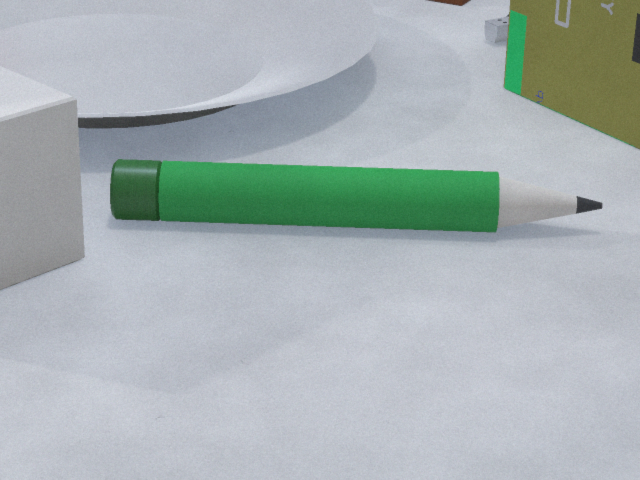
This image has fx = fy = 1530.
Which of these two is further from the camera: pixel (450, 220), pixel (520, 9)?
A: pixel (450, 220) B: pixel (520, 9)
B: pixel (520, 9)

Need depth of the marker located at (331, 196) from the camera.
A: 0.440 m B: 0.275 m
A: 0.440 m

Would pixel (201, 381) be farther from the viewpoint than pixel (395, 171)?
A: No B: Yes
A: No

